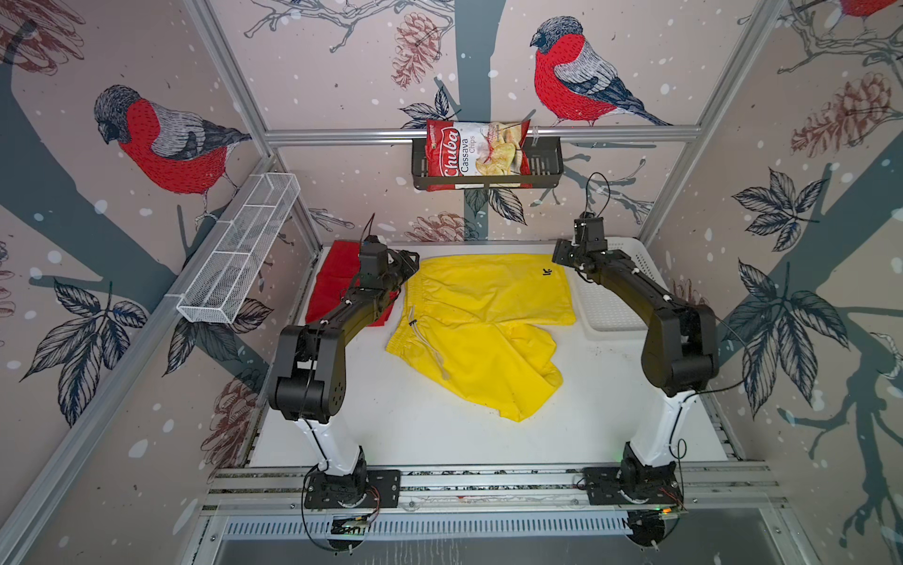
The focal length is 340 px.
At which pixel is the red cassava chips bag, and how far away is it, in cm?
(455, 149), 90.7 cm
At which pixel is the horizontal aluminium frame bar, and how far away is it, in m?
(610, 133), 0.960 m
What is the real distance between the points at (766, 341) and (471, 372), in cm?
68.6
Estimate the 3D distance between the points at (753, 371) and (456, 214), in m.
0.928
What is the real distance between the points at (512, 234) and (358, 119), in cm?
64.5
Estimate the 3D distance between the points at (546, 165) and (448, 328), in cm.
54.5
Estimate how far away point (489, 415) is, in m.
0.851
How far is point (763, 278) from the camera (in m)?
0.773
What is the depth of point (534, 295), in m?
1.094
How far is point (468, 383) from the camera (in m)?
0.897
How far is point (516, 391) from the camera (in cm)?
86.6
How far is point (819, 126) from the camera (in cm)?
64.6
